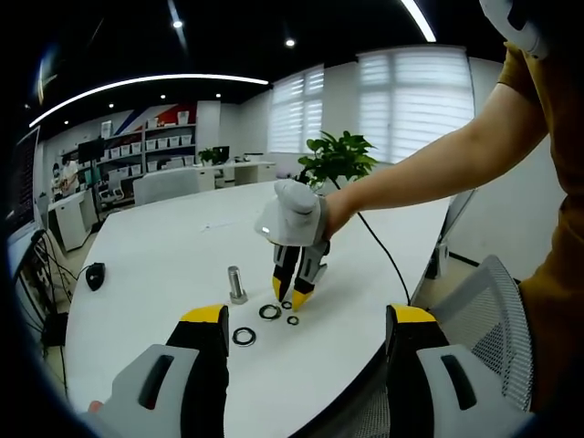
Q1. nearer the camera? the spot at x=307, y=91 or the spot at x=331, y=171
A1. The spot at x=331, y=171

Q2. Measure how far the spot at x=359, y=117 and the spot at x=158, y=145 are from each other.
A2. 378.3 cm

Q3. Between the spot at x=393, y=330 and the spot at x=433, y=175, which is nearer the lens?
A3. The spot at x=393, y=330

